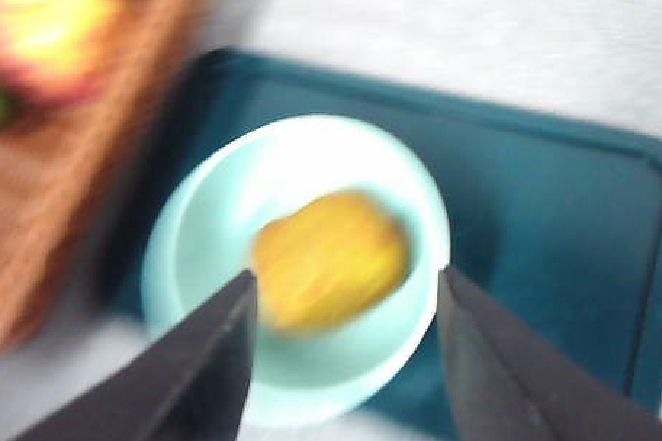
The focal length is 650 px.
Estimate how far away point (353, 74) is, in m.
0.35
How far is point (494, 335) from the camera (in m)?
0.09
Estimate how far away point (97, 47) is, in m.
0.33
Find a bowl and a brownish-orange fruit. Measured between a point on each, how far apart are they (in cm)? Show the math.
Bowl: at (296, 157), depth: about 29.8 cm
Brownish-orange fruit: at (330, 257), depth: about 26.7 cm
Gap in the image plane: about 4.3 cm
Depth gap = 29.8 - 26.7 = 3.1 cm
Distance = sqrt(gap in the image plane^2 + depth gap^2) = sqrt(4.3^2 + 3.1^2) = 5.3 cm
